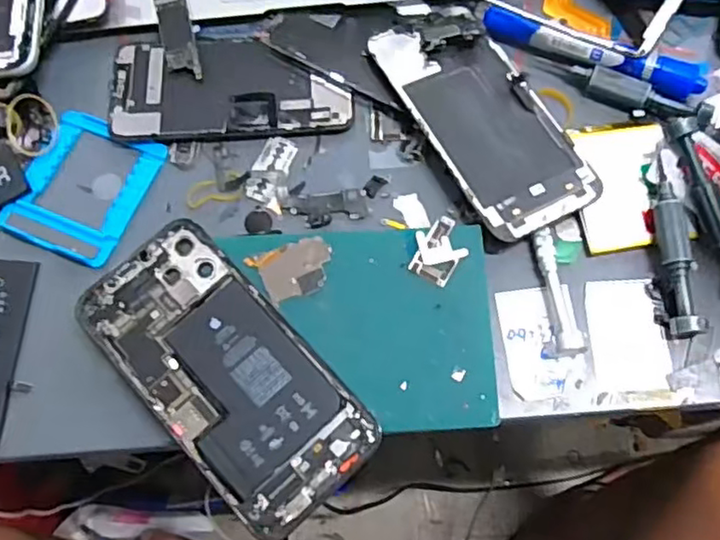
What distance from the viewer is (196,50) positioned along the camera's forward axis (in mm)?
403

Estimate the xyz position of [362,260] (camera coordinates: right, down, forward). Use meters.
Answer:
(0.001, -0.005, 0.346)

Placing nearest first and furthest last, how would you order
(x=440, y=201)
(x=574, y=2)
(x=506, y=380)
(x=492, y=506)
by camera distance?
(x=506, y=380) → (x=440, y=201) → (x=574, y=2) → (x=492, y=506)

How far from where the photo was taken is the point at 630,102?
0.375 metres

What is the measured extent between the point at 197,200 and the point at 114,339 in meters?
0.093

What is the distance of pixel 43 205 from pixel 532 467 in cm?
85.8

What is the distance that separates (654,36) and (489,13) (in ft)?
0.327

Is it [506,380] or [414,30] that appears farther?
[414,30]

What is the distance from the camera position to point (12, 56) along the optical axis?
386mm

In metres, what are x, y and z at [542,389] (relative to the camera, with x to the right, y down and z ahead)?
(0.096, 0.063, 0.335)

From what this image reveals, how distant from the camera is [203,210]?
0.379 metres

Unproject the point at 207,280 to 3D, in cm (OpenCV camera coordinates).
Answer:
(-8.0, 0.5, 34.3)

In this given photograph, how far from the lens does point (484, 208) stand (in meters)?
0.350

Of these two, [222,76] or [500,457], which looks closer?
[222,76]

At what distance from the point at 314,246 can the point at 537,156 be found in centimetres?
13.7

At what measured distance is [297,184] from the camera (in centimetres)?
38.0

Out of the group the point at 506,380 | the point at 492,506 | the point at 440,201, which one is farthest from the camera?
the point at 492,506

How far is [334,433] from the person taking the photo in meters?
0.319

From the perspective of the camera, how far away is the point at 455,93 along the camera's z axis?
379 millimetres

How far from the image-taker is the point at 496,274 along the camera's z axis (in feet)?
1.177

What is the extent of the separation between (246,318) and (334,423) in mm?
70

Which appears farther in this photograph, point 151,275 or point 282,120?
point 282,120

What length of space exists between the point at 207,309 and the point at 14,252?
0.131 metres
